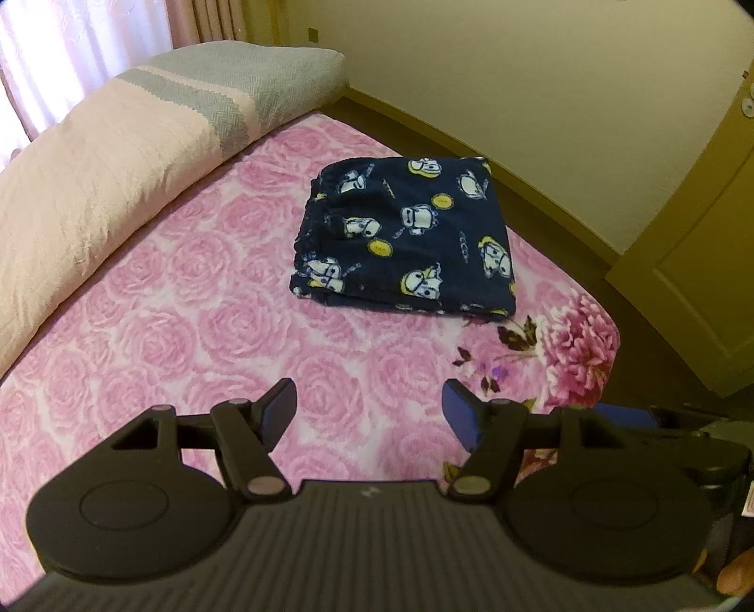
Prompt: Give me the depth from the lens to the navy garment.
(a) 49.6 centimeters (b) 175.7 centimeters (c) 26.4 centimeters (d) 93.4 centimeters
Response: a

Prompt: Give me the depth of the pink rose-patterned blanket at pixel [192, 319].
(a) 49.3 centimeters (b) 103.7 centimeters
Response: a

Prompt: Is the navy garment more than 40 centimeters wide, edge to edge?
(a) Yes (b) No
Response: b

